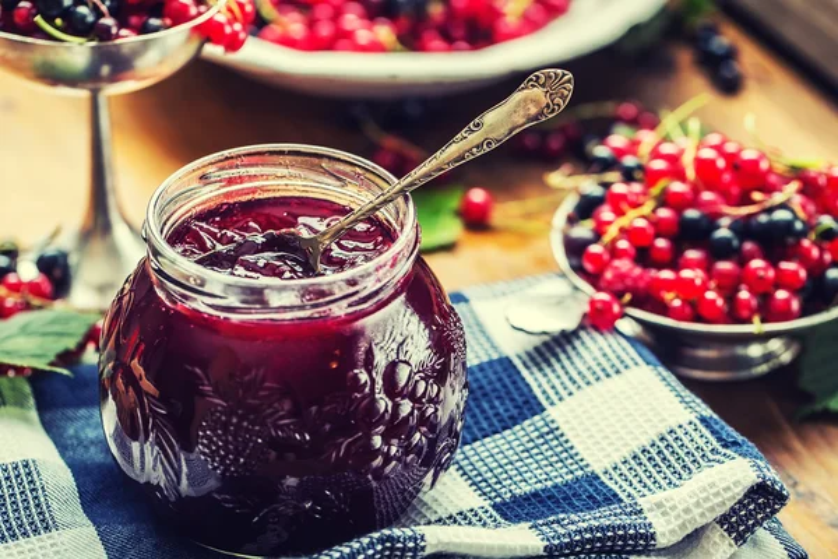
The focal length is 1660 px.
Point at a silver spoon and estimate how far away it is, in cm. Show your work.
Position in the image: (447, 158)
Opposite edges: (199, 262), (570, 83)
Size in pixels = sqrt((570 - 199)**2 + (262 - 83)**2) = 412 px
Physical size ~ 10.8 cm
Depth = focal length * physical size / size in pixels = 1660 * 10.8 / 412 = 43.5 cm
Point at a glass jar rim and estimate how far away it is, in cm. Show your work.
Position in the image: (268, 281)
Opposite edges: (145, 220), (414, 217)
Size in pixels = sqrt((414 - 145)**2 + (220 - 217)**2) = 269 px
Physical size ~ 6.9 cm
Depth = focal length * physical size / size in pixels = 1660 * 6.9 / 269 = 42.6 cm
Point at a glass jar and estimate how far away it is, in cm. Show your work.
Position in the image: (281, 369)
Opposite edges: (261, 146), (298, 551)
Size in pixels = sqrt((298 - 261)**2 + (551 - 146)**2) = 407 px
Physical size ~ 10.4 cm
Depth = focal length * physical size / size in pixels = 1660 * 10.4 / 407 = 42.4 cm
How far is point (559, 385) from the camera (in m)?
0.514
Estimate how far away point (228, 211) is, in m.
0.459
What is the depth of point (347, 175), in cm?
45.8
